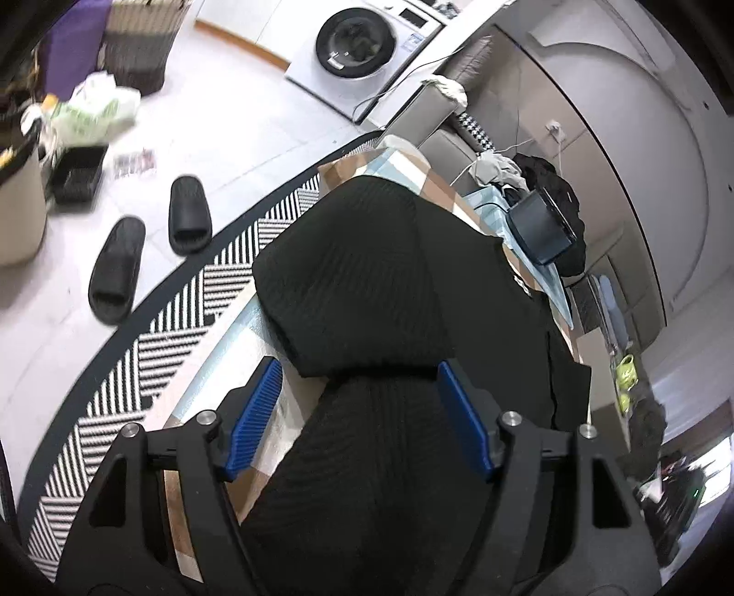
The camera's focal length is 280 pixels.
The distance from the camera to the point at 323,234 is twenty-two centimetres.
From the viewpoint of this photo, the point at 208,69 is one hundred thirty centimetres away.
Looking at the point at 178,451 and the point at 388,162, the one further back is the point at 388,162.
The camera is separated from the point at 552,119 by one hundred sixty-one centimetres.
